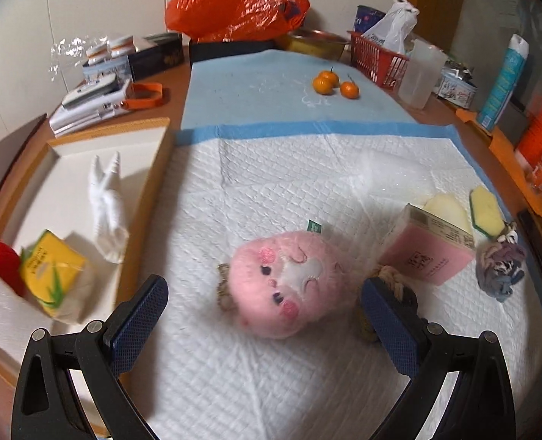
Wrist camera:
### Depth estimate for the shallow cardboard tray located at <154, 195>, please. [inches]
7.1 inches

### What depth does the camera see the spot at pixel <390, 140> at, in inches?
11.2 inches

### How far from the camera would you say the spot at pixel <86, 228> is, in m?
0.164 meters

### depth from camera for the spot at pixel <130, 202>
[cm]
18.5 centimeters

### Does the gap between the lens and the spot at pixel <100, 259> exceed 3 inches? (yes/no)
yes

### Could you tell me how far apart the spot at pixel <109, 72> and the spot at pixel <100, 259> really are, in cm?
40.4 centimeters

